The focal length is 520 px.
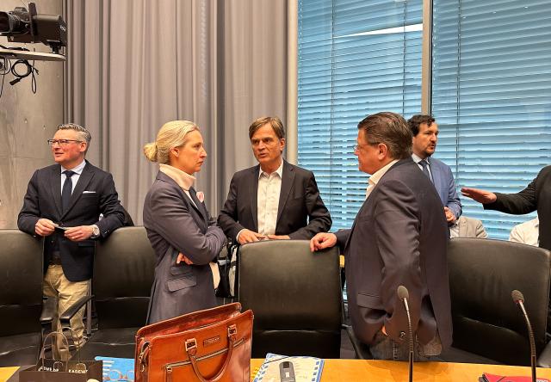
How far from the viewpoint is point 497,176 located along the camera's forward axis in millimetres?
3955

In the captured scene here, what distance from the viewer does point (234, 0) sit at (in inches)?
172

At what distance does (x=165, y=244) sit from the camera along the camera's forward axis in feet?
7.57

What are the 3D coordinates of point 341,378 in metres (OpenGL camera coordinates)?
(0.20, -0.58, -1.62)

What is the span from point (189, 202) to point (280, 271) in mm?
506

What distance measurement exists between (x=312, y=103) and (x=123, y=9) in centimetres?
186

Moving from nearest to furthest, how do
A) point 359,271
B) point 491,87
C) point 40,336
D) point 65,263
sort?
point 359,271, point 40,336, point 65,263, point 491,87

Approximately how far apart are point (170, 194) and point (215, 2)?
267cm

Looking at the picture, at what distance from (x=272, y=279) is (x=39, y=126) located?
9.62 feet

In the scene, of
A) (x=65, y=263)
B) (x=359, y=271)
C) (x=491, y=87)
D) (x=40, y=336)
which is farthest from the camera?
(x=491, y=87)

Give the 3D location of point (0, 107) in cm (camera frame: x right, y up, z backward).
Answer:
(-195, 60, -371)

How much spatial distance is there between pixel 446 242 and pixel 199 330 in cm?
107

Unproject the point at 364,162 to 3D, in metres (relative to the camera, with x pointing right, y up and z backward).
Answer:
(0.35, 0.11, -2.07)

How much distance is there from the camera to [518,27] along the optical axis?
383 centimetres

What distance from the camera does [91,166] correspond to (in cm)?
331

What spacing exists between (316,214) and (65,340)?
1804mm

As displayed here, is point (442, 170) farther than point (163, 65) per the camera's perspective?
No

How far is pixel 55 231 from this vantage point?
305 cm

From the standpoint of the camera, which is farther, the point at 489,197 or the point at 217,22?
the point at 217,22

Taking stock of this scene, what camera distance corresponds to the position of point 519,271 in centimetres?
212

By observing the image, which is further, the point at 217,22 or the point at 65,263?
the point at 217,22

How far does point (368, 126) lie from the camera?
2.05 metres

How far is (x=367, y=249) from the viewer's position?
1964 mm
